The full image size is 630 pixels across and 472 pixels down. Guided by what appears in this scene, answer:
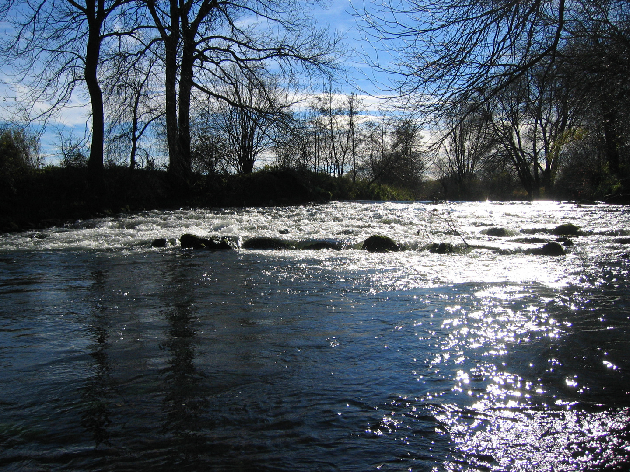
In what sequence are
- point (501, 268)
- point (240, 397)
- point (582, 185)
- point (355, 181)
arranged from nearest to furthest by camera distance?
point (240, 397) < point (501, 268) < point (582, 185) < point (355, 181)

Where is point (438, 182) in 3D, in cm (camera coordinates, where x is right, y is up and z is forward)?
(202, 87, 698)

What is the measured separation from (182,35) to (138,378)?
4.94 meters

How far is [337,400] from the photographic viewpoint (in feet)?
7.50

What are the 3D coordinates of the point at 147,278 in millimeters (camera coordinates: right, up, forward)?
(-2164, -545, 5496)

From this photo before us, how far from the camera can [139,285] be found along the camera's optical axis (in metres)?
5.06

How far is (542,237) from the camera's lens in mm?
8836

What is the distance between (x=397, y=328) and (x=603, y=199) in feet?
68.7

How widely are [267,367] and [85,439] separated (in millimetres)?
1089

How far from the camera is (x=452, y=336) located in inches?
128

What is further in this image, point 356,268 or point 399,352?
point 356,268

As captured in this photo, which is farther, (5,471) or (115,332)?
(115,332)

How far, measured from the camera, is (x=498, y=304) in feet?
13.6

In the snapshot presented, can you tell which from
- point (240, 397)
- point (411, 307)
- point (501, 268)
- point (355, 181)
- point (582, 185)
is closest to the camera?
point (240, 397)

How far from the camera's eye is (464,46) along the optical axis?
4.07m

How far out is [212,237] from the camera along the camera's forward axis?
28.6 feet

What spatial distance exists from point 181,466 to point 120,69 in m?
8.09

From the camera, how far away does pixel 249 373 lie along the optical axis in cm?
261

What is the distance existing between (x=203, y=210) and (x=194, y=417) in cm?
1300

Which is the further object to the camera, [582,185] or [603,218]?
[582,185]

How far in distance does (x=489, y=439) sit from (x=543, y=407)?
476mm

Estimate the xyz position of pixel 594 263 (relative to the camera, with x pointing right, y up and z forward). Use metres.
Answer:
(4.06, -0.40, 6.18)

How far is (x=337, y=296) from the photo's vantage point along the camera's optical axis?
4.52 m
